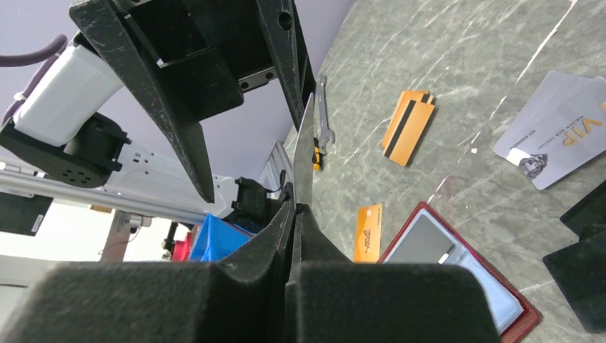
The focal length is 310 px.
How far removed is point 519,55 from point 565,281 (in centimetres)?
21.9

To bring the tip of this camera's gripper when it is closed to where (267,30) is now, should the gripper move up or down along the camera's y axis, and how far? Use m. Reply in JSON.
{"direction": "up", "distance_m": 0.096}

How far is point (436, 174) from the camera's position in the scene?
0.362 m

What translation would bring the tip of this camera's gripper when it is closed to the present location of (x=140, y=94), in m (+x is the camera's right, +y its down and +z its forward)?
(-0.089, -0.061, 0.023)

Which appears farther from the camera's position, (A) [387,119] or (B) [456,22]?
(A) [387,119]

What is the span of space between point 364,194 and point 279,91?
43.9 cm

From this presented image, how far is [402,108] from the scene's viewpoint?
1.443ft

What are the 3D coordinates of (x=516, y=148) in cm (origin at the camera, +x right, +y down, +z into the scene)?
(19.2, -1.9, 28.4)

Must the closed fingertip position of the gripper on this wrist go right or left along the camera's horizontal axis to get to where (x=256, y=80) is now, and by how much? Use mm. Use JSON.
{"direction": "left", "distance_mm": 33}

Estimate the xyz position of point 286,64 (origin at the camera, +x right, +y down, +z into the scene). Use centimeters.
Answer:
(-1.2, -5.9, 17.3)

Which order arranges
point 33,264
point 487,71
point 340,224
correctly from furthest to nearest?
point 33,264 → point 340,224 → point 487,71

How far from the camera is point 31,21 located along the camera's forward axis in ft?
1.894

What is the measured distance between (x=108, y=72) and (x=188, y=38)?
6.37 inches

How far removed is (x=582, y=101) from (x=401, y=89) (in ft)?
0.780

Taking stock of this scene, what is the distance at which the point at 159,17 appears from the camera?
6.97 inches

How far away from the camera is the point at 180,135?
177mm

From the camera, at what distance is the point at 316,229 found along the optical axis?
106 millimetres

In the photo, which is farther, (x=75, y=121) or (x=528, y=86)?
(x=75, y=121)

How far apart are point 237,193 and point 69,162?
249 millimetres

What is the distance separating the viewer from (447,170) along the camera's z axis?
0.350 meters

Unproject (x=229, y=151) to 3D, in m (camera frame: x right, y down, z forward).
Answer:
(-0.218, -0.050, 0.859)

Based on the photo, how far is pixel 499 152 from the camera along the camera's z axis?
0.300 m

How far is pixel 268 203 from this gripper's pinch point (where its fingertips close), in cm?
46.8

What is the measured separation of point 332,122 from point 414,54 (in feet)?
0.703

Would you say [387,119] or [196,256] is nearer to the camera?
[387,119]

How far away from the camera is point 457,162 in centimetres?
34.3

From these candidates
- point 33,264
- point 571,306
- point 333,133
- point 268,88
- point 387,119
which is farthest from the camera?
point 33,264
